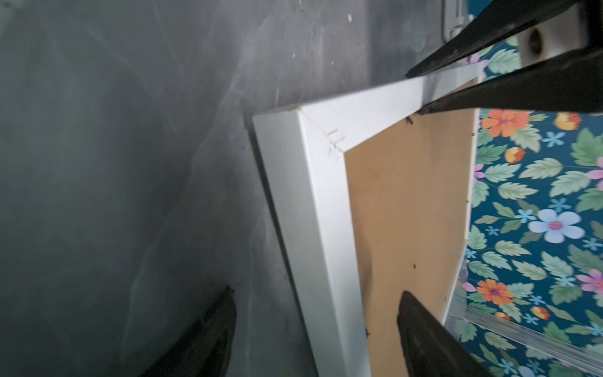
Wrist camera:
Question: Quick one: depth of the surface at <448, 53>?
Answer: 4.7 inches

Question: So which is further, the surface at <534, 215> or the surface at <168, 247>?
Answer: the surface at <534, 215>

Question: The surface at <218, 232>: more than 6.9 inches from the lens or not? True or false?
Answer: false

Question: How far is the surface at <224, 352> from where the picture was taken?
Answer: 3.3 inches

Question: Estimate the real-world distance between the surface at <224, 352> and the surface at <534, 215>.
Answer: 28.9 inches

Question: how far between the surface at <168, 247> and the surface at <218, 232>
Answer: 0.7 inches

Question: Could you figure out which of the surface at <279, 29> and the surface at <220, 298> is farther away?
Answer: the surface at <279, 29>

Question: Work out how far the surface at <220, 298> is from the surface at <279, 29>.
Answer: 4.7 inches

